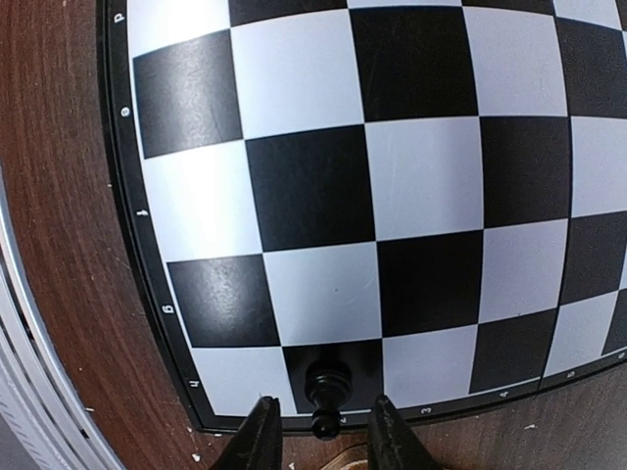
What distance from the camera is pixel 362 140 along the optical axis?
8.2 cm

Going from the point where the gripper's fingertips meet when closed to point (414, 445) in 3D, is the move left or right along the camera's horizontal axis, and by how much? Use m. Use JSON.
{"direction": "right", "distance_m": 0.020}

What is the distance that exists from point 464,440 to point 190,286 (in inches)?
5.72

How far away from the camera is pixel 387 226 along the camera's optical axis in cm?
8.8

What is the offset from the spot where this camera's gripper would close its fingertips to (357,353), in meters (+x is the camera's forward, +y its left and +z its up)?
(0.007, -0.010, 0.016)

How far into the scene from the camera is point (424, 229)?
0.087m

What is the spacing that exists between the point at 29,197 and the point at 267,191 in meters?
0.118

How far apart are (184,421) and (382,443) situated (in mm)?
111

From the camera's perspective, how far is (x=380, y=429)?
0.248 ft

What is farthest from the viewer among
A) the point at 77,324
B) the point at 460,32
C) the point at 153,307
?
the point at 77,324

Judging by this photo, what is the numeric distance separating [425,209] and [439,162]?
13 mm

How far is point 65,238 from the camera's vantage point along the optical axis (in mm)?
114

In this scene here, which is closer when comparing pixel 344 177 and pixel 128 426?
pixel 344 177

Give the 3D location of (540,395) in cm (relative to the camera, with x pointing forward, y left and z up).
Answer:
(10.4, -9.1, -6.6)

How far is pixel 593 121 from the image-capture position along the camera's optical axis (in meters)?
0.075

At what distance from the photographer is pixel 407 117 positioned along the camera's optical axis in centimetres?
8.0

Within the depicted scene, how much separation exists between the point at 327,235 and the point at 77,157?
102 millimetres

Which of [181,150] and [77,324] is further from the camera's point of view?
[77,324]

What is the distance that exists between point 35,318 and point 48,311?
0.015m

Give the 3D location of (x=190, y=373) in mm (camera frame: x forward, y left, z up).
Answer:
(106, 46, -50)

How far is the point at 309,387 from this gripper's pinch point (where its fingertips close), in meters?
0.010

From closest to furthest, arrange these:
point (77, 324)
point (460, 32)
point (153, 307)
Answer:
point (460, 32) < point (153, 307) < point (77, 324)

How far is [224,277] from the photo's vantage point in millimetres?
94

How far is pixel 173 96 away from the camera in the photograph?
0.265 ft

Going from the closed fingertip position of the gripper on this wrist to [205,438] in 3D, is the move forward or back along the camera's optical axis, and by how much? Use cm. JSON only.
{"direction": "forward", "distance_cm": 4.6}

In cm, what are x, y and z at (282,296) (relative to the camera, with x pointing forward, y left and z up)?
(9.5, 1.0, -1.8)

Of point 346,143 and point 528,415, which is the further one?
point 528,415
